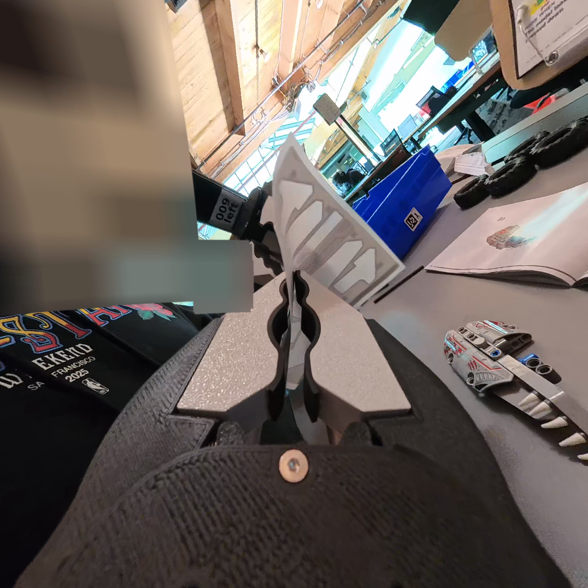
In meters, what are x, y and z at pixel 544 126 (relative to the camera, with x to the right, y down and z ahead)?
(0.439, -0.293, 0.432)

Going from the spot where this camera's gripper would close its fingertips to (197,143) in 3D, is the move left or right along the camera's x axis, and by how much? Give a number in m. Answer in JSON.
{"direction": "left", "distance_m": 1.780}

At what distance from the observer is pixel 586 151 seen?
11.65 inches

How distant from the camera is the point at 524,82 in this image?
1.117 ft

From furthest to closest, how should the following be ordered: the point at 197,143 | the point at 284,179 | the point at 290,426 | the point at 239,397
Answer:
1. the point at 197,143
2. the point at 290,426
3. the point at 284,179
4. the point at 239,397

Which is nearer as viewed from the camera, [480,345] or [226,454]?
[226,454]

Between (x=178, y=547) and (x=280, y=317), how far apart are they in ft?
0.237

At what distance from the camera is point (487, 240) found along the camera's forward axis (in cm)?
30.7

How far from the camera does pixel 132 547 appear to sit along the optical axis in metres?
0.040

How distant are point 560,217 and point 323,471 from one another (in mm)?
326

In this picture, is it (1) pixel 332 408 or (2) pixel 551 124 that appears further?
(2) pixel 551 124

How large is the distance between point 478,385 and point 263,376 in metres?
0.171

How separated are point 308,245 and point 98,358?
18.1 centimetres

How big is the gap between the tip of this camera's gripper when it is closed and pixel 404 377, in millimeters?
95

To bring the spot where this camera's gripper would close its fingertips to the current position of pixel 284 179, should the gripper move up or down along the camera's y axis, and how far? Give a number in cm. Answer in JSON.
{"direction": "up", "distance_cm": 3.8}

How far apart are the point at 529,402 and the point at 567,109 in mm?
575

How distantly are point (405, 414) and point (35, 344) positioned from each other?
0.226 meters

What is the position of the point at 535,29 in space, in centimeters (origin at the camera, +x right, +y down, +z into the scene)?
(30.2, -33.1, 30.9)

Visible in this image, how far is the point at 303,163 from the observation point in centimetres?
10.8

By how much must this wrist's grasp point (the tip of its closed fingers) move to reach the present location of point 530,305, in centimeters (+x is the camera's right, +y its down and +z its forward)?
(19.3, 2.4, 4.8)

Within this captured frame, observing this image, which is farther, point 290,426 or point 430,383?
point 290,426

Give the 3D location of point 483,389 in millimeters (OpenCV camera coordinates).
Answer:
(125, 63, 163)

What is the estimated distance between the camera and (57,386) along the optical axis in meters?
0.148

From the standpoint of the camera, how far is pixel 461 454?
55mm

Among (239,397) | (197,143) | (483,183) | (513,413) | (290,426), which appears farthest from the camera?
(197,143)

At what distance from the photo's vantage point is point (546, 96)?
1.557 metres

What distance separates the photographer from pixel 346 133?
4258mm
